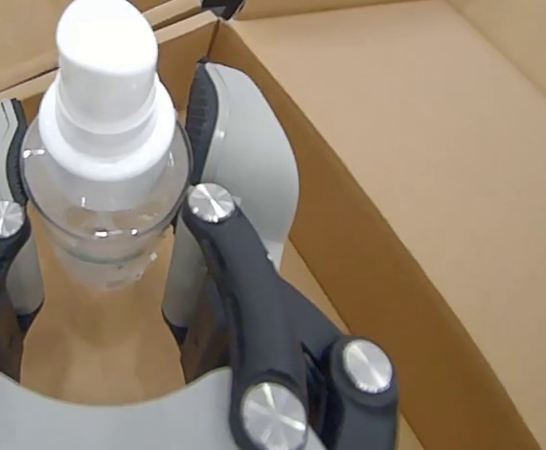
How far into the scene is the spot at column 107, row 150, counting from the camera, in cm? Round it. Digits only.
8
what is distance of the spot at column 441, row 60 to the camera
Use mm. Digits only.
283
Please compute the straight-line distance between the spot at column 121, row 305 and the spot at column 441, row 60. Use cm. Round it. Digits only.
22
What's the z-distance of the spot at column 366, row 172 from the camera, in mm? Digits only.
197
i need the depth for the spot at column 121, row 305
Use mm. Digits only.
219
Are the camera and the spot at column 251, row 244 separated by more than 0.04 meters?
Yes.
